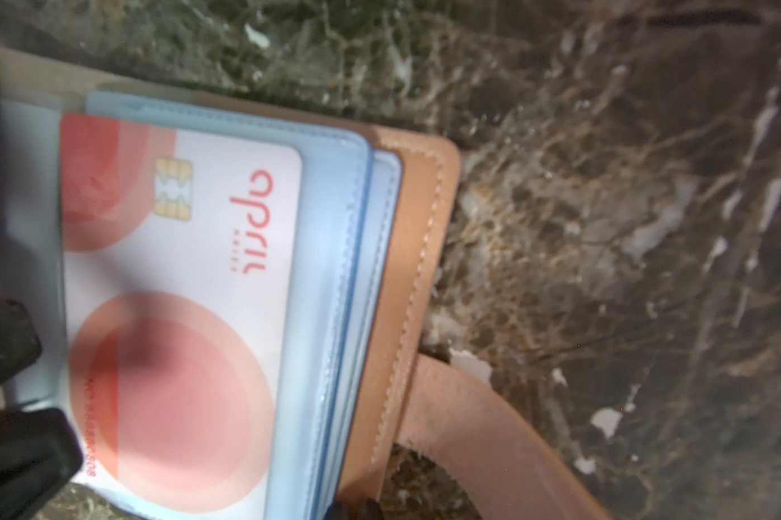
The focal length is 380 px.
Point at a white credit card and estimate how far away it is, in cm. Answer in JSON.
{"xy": [179, 202], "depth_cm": 7.4}
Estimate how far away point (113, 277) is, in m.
0.081
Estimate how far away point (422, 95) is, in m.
0.076
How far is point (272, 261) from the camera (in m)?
0.074
